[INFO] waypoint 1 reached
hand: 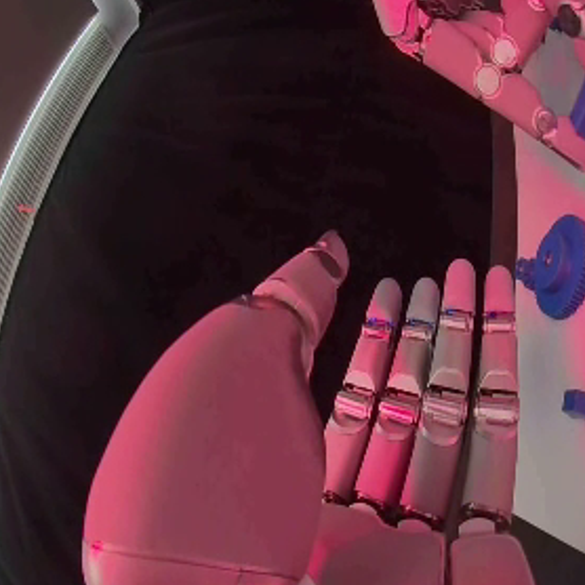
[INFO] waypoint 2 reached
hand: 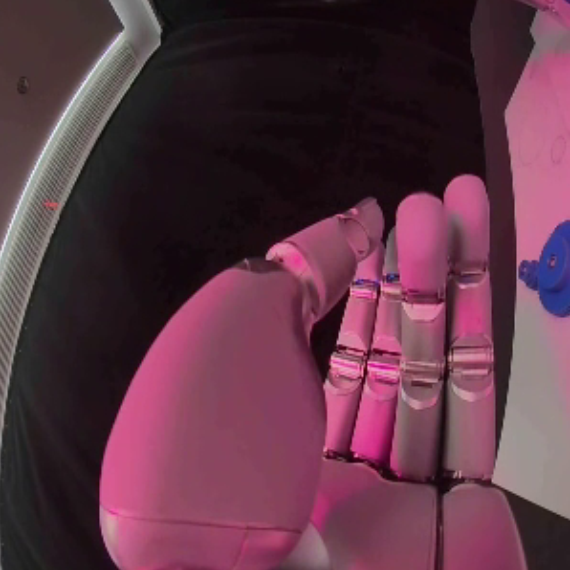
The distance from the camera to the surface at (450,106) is 25.0 inches.
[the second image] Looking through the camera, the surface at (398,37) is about 29.0 inches away.
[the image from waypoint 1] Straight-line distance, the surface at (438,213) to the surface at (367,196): 6.7 inches.
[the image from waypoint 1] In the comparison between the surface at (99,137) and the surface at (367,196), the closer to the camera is the surface at (367,196).
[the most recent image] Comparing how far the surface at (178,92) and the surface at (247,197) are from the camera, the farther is the surface at (178,92).
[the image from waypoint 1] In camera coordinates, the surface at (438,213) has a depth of 23.6 inches.
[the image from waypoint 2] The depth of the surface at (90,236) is 32.5 inches.
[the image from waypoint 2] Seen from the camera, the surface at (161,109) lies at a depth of 35.6 inches.
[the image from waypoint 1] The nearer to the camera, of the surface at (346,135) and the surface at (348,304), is the surface at (348,304).
